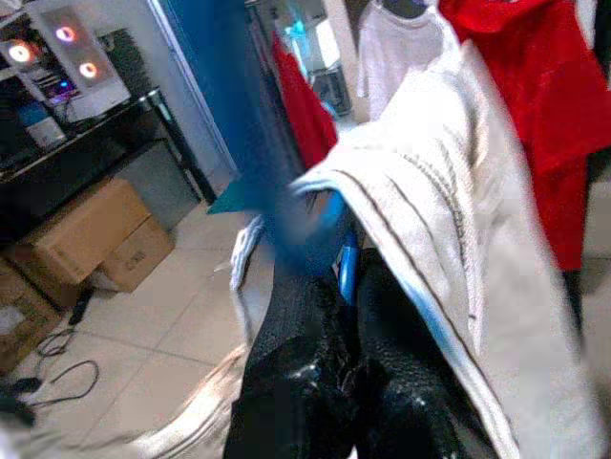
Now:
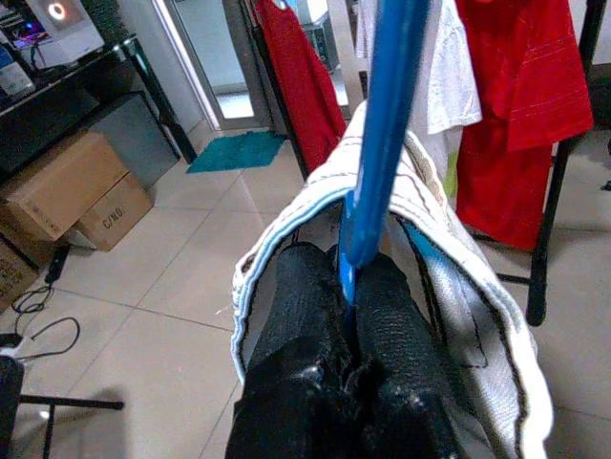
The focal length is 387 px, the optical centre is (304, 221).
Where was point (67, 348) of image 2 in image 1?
[85, 392]
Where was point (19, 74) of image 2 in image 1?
[52, 127]
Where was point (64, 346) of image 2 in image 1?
[82, 390]
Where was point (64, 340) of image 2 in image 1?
[82, 384]
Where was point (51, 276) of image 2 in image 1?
[74, 319]
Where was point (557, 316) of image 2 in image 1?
[597, 355]
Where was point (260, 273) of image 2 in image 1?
moved
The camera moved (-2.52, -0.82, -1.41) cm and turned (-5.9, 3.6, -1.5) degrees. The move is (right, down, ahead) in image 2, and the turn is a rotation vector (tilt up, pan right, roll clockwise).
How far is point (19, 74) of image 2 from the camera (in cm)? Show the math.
Same point in image 1: (52, 127)
Lens distortion: small
Without the rotation = (52, 127) rotated by (5.9, -3.6, 1.5) degrees = (10, 71)
Parallax in x = 10 - 19 = -9 px, too small to triangulate
Depth by eye ≈ 140.5 cm
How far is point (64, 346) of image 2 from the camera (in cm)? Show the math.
Same point in image 1: (82, 390)
Lens distortion: small
Without the rotation = (82, 390) rotated by (5.9, -3.6, 1.5) degrees = (54, 344)
Parallax in x = 54 - 64 = -10 px
Pixels from centre = 54 - 304 = -250 px
Depth = (focal length · move right - pixels from centre · move ahead) / parallax = (387 · (-2.52) - (-250) · (-1.41)) / (-10) = (-975.24 - 352.5) / (-10) = -1327.74 / (-10) = 132.8 cm
